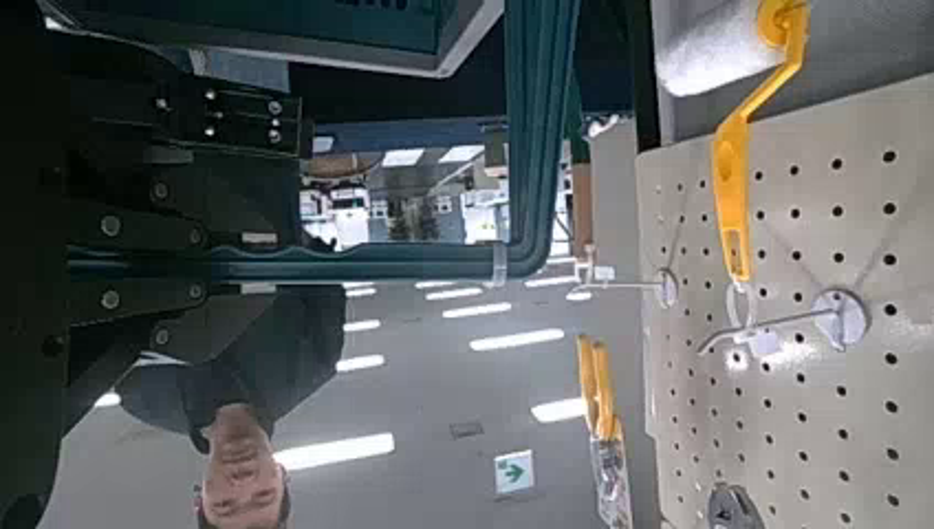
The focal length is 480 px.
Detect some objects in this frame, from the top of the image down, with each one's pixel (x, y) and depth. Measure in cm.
yellow handled tool: [783, 23]; 23.3 cm
metal pegboard hook: [840, 316]; 29.7 cm
fluorescent ceiling light: [565, 408]; 383.3 cm
beige pegboard: [818, 435]; 32.6 cm
fluorescent ceiling light: [316, 455]; 350.4 cm

